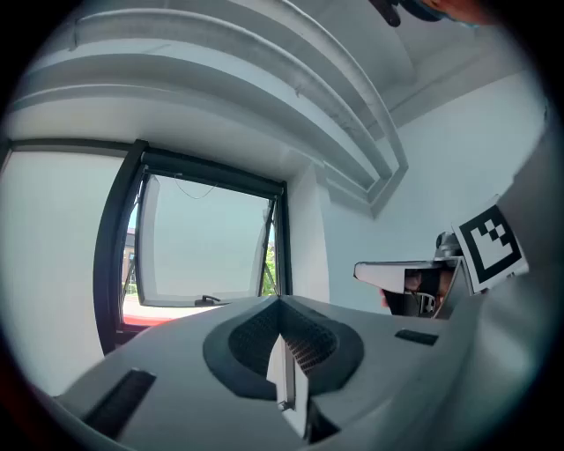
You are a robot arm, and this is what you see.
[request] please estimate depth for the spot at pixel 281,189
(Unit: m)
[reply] About 0.885 m.
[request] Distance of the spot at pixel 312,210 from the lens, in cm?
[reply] Its depth is about 69.2 cm.
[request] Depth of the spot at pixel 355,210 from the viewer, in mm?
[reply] It's roughly 1057 mm from the lens.
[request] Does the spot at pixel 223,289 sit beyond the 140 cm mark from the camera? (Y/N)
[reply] N
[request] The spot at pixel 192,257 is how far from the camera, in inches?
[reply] That's 27.3 in.
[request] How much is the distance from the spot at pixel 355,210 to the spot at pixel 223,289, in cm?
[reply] About 120.1 cm, straight-line.
